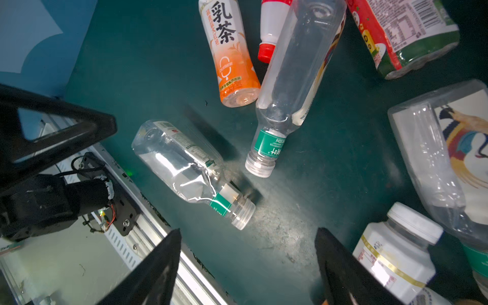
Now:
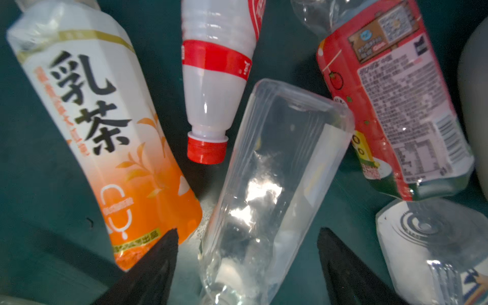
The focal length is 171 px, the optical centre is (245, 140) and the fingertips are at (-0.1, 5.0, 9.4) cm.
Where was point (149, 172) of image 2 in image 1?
[240, 54]
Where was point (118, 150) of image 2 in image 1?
[229, 41]
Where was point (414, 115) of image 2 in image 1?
[395, 1]
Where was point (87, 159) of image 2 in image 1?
[217, 46]
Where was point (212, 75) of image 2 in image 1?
[275, 4]
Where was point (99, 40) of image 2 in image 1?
out of view
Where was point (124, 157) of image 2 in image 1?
[231, 45]
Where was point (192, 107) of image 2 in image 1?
[263, 25]
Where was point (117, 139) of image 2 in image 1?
[229, 37]
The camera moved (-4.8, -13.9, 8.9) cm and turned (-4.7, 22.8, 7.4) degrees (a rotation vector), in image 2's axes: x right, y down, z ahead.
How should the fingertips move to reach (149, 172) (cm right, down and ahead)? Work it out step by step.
In image 1: (240, 54)
Lens distortion: small, but non-square pixels can throw off triangulation
Depth: about 10.7 cm
Right of the camera = (x - centre x) * depth / focal length = (149 - 245) * 10.7 / 171 = -6.0 cm
Down from the camera = (y - centre y) * depth / focal length = (172 - 140) * 10.7 / 171 = 2.0 cm
From the fingertips = (right, down, depth) - fingertips = (-6.0, 2.0, 10.7) - (-0.1, 5.0, 9.4) = (-5.9, -3.0, 1.3) cm
Between the fingers? no
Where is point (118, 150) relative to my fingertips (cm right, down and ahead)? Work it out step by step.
In image 1: (229, 41)
Lens distortion: small, but non-square pixels can throw off triangulation
Depth: about 10.2 cm
Right of the camera = (x - centre x) * depth / focal length = (118 - 245) * 10.2 / 171 = -7.6 cm
Down from the camera = (y - centre y) * depth / focal length = (150 - 140) * 10.2 / 171 = 0.6 cm
From the fingertips = (right, down, depth) - fingertips = (-7.6, 0.6, 10.2) - (-0.1, 5.0, 9.4) = (-7.5, -4.4, 0.8) cm
Between the fingers? no
